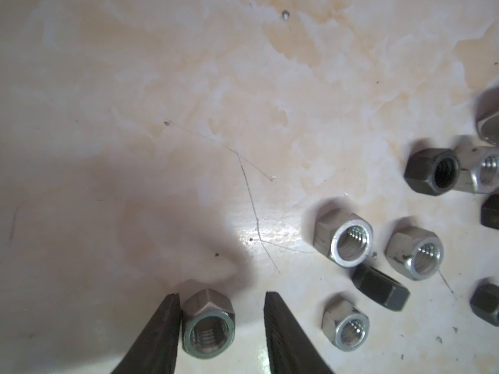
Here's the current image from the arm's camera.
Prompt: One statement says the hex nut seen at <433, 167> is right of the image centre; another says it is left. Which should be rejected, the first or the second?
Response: The second

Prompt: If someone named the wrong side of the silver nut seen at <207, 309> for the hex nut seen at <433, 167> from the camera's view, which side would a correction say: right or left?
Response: Right

